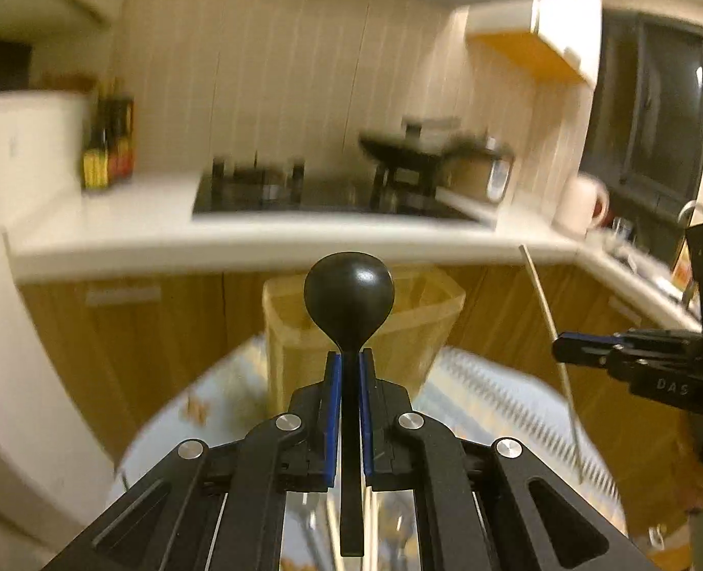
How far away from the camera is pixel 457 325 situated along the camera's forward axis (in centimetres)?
78.4

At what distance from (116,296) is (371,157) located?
70.1cm

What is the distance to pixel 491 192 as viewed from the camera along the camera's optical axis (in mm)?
1014

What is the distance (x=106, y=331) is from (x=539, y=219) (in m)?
1.448

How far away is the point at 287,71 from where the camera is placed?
31.36 inches

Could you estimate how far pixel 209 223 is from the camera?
0.453 metres

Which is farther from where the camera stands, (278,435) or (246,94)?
(246,94)

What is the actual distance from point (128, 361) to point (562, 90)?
1869 millimetres

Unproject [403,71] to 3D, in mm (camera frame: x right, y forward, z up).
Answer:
(185, 928, 767)

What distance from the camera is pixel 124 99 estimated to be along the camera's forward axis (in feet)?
1.792

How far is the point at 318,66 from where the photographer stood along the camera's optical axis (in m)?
0.823

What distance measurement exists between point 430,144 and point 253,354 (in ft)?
2.106

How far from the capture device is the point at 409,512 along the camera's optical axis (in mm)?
232

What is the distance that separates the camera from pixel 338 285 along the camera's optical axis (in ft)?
0.418

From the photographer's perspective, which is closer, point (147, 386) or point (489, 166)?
point (147, 386)

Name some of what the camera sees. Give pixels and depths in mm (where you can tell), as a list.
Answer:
- patterned cloth (485,395): 378 mm
- chopstick (548,323)
- tan slotted utensil basket (417,323): 252 mm
- white counter (249,240): 435 mm
- white jug (581,200): 917 mm
- black spoon (348,291): 127 mm

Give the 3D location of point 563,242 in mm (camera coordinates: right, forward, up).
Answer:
(687, 848, 140)

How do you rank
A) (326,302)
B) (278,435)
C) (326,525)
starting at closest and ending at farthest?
(278,435)
(326,302)
(326,525)
